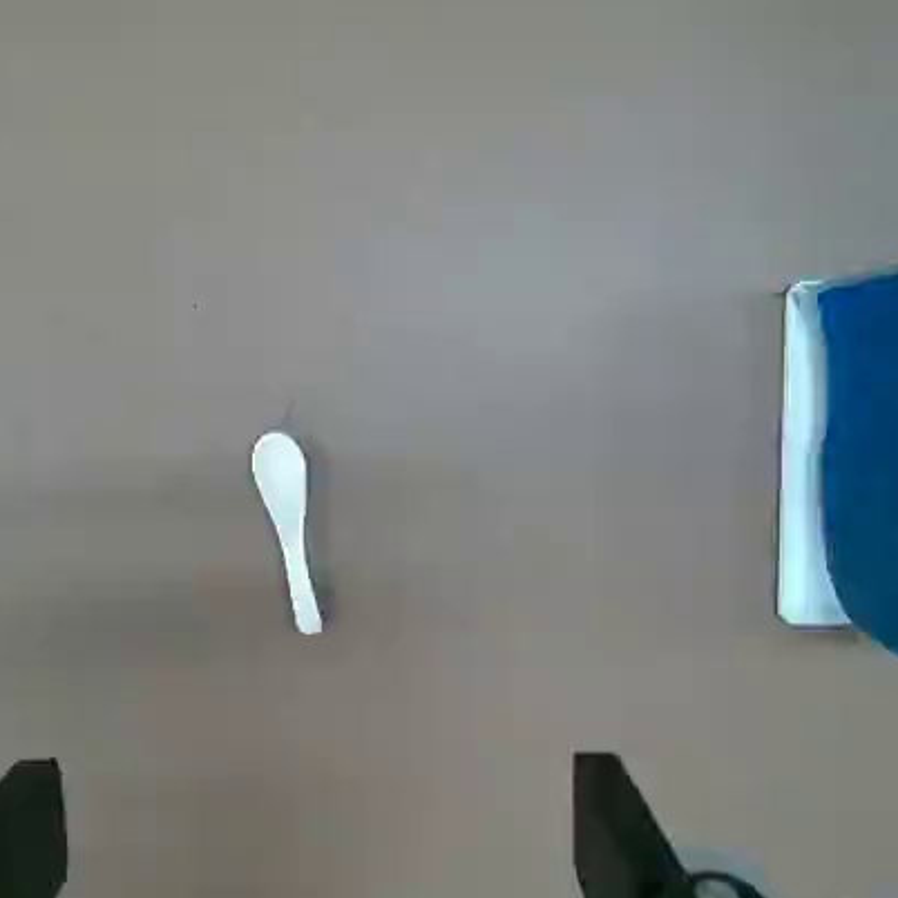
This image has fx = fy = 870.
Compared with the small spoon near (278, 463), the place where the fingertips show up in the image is lower.
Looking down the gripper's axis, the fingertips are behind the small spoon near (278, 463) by 44.4cm.
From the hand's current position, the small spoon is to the left.
